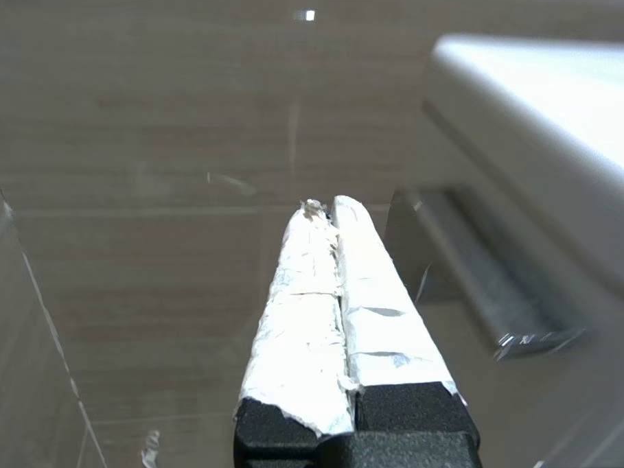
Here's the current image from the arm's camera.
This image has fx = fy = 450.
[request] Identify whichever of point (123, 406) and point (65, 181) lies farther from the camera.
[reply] point (123, 406)
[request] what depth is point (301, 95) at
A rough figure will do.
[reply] 16 inches
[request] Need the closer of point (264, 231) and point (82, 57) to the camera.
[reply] point (82, 57)
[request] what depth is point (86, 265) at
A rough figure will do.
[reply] 18 inches
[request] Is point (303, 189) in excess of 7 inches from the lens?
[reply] yes
